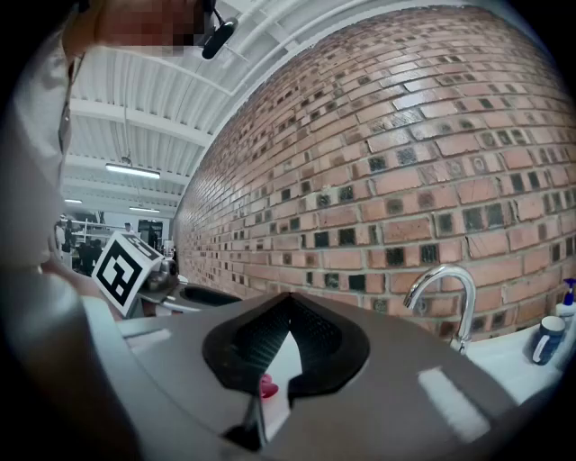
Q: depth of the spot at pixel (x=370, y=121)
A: Approx. 312 mm
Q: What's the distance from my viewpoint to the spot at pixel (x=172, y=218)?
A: Approx. 4042 mm
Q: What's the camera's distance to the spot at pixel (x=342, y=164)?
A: Approx. 371 mm
